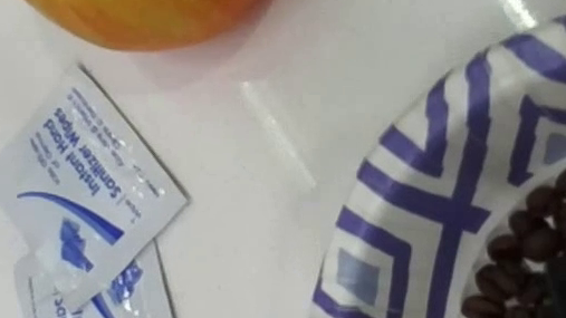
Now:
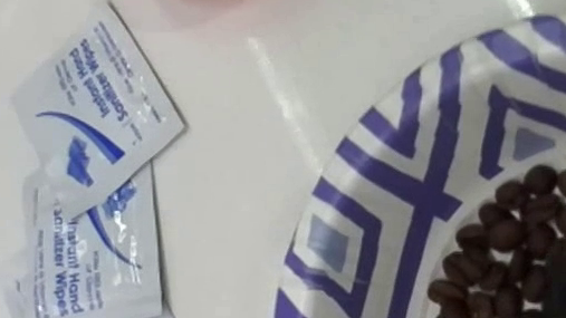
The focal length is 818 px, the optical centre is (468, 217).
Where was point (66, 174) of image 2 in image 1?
[61, 260]
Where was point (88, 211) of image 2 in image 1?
[93, 298]
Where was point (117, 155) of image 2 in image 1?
[116, 235]
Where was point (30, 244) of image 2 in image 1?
out of view
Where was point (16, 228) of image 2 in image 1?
out of view
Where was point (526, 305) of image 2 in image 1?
out of view
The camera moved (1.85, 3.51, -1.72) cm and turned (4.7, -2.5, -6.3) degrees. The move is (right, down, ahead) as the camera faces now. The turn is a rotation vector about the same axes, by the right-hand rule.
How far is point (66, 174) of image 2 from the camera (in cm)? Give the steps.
In image 1: (61, 260)
Lens distortion: small
With the camera's turn undone = (61, 260) rotated by (-4.7, 2.5, 6.3) degrees = (97, 284)
Shift in y = 284 - 174 = 110 px
Pixels from centre = 284 - 217 = 67 px
Depth = (focal length × move down - pixels from centre × move ahead) / shift = (818 × 3.51 - 67 × (-1.72)) / 110 = (2871.18 - (-115.24)) / 110 = 2986.42 / 110 = 27.1 cm
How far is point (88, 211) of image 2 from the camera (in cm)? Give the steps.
In image 1: (93, 298)
Lens distortion: small
With the camera's turn undone = (93, 298) rotated by (-4.7, 2.5, 6.3) degrees = (122, 325)
Shift in y = 325 - 211 = 114 px
Pixels from centre = 325 - 217 = 108 px
Depth = (focal length × move down - pixels from centre × move ahead) / shift = (818 × 3.51 - 108 × (-1.72)) / 114 = (2871.18 - (-185.76)) / 114 = 3056.94 / 114 = 26.8 cm
